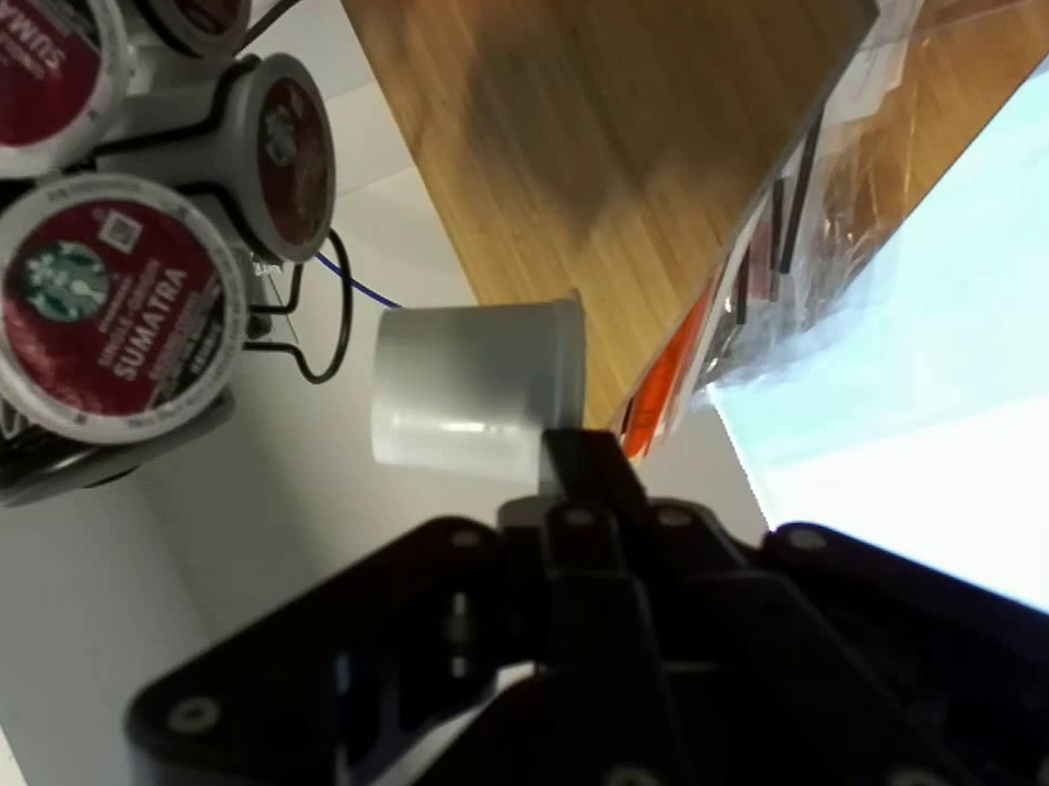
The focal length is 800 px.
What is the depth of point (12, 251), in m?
0.146
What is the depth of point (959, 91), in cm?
30.6
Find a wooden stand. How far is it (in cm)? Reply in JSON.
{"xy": [556, 253], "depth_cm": 29.1}
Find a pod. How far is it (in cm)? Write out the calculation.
Position in the image: (463, 388)
Edges: (373, 390), (584, 398)
Size in the image = √((584 - 373)² + (398 - 390)²) = 211 px
True size ≈ 4.8 cm
Distance = focal length × true size / size in the image = 800 × 4.8 / 211 = 18.2 cm
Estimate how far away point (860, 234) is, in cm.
34.9
